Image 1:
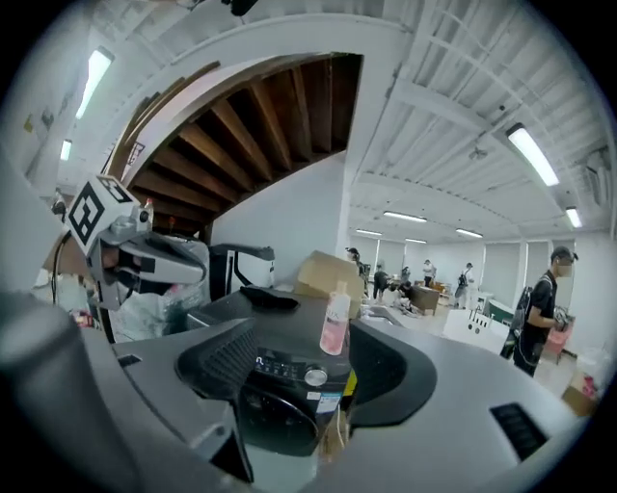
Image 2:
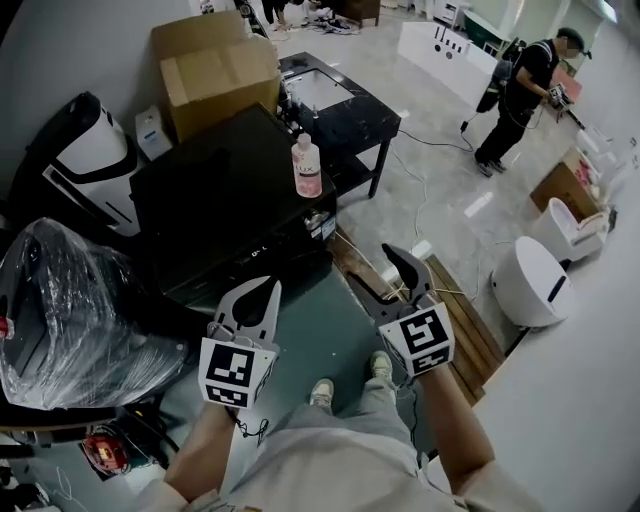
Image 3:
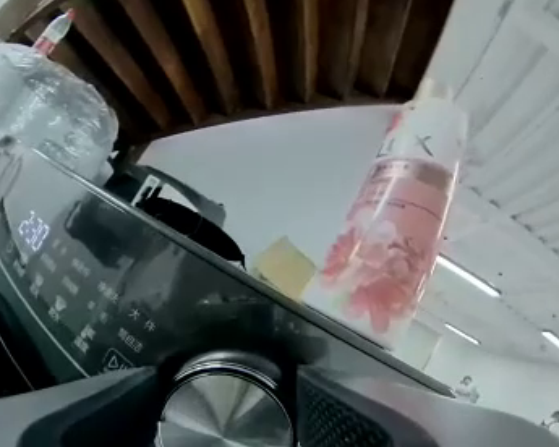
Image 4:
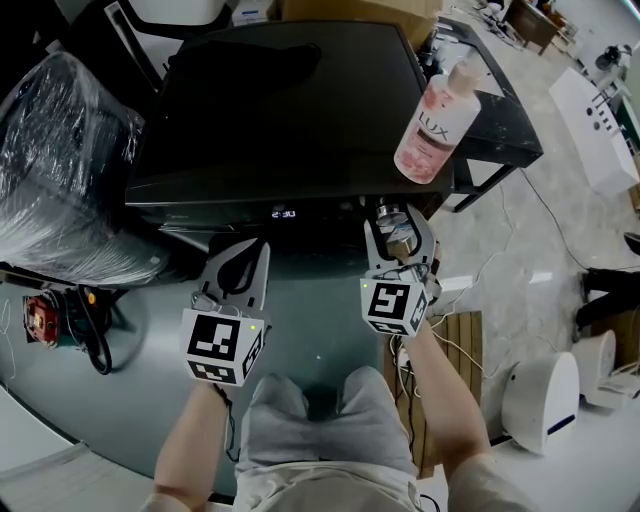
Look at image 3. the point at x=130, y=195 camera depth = 110cm
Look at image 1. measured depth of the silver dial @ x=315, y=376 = 33cm
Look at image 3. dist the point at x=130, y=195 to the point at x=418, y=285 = 129cm
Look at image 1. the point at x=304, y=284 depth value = 114cm
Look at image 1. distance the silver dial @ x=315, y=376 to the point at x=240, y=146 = 151cm
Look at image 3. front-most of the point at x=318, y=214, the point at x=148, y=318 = The point at x=148, y=318
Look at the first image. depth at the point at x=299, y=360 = 35cm
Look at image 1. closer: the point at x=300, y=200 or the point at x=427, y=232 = The point at x=300, y=200
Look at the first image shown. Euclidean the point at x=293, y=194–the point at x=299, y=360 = 175cm
